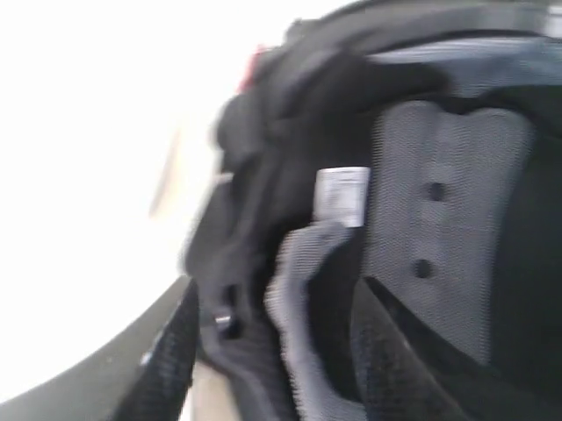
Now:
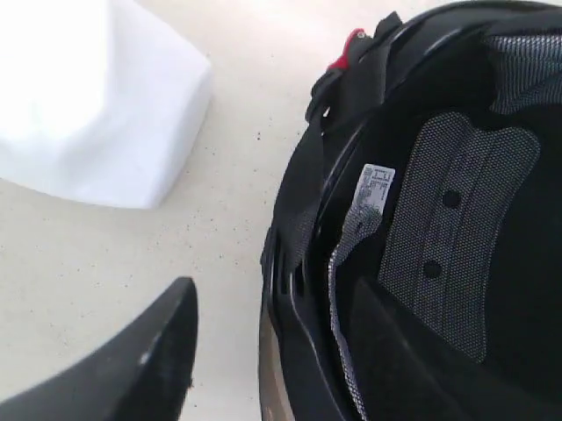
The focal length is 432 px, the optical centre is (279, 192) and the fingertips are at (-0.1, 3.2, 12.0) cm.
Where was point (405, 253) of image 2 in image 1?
[387, 253]
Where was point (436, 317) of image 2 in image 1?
[429, 320]
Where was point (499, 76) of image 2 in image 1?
[433, 69]
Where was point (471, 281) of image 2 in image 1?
[470, 277]
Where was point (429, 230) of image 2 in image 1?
[412, 226]
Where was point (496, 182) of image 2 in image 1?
[483, 169]
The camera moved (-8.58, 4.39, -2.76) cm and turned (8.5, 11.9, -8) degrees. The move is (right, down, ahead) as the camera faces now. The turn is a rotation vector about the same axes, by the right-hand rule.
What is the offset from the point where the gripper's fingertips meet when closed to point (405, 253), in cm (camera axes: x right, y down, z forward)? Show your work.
Same point in image 1: (387, 253)
Lens distortion: small
Without the rotation = (387, 253) rotated by (-8.5, -11.9, 8) degrees = (283, 326)
Parallax in x = 283 - 405 = -122 px
Pixels from centre = 283 - 279 = 4 px
Depth = (focal length · move right - pixels from centre · move ahead) / parallax = (432 · (-8.58) - 4 · (-2.76)) / (-122) = (-3706.56 - (-11.04)) / (-122) = -3695.52 / (-122) = 30.3 cm
Right of the camera = (x - centre x) · depth / focal length = (405 - 279) · 30.3 / 432 = 8.8 cm
Down from the camera = (y - centre y) · depth / focal length = (253 - 192) · 30.3 / 432 = 4.3 cm
From the fingertips = (right, down, depth) - fingertips = (8.8, 4.3, 30.3) - (-0.1, 3.2, 12.0) = (8.9, 1.1, 18.3) cm
Between the fingers? no
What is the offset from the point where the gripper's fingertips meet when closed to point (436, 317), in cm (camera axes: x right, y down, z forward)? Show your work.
Same point in image 1: (429, 320)
Lens distortion: small
Without the rotation = (429, 320) rotated by (-8.5, -11.9, 8) degrees = (316, 400)
Parallax in x = 316 - 436 = -120 px
Pixels from centre = 316 - 279 = 37 px
Depth = (focal length · move right - pixels from centre · move ahead) / parallax = (432 · (-8.58) - 37 · (-2.76)) / (-120) = (-3706.56 - (-102.12)) / (-120) = -3604.44 / (-120) = 30.0 cm
Right of the camera = (x - centre x) · depth / focal length = (436 - 279) · 30.0 / 432 = 10.9 cm
Down from the camera = (y - centre y) · depth / focal length = (317 - 192) · 30.0 / 432 = 8.7 cm
From the fingertips = (right, down, depth) - fingertips = (10.9, 8.7, 30.0) - (-0.1, 3.2, 12.0) = (11.0, 5.5, 18.0) cm
Between the fingers? no
